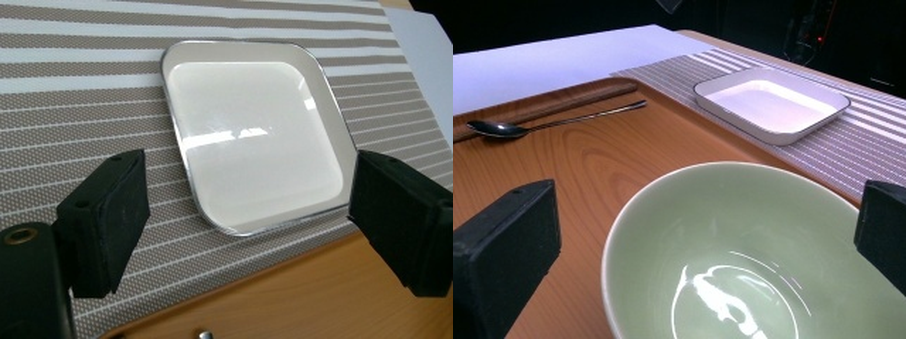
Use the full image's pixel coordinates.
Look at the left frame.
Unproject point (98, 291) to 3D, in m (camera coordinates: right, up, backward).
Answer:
(-0.032, -0.031, -0.077)

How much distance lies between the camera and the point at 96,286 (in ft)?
0.249

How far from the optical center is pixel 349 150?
0.262 m

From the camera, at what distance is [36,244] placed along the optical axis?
66 millimetres

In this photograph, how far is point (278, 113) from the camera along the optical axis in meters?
0.262

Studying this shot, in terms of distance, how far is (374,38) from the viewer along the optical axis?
358mm

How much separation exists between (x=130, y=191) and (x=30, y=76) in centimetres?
16.0

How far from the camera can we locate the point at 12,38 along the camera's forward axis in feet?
0.661

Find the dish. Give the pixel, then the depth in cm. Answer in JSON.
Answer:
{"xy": [256, 138], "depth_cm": 24.5}

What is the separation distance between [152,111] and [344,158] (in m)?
0.165

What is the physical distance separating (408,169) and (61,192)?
177 millimetres

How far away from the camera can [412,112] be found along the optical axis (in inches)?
13.28

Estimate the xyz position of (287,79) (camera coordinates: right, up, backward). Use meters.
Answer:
(0.055, 0.082, -0.279)

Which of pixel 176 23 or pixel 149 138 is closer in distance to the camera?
pixel 149 138

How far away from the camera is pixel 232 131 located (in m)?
0.238

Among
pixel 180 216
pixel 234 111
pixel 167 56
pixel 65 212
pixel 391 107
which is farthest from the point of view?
pixel 391 107

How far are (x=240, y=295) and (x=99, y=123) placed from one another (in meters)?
0.145

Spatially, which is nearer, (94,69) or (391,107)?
(94,69)
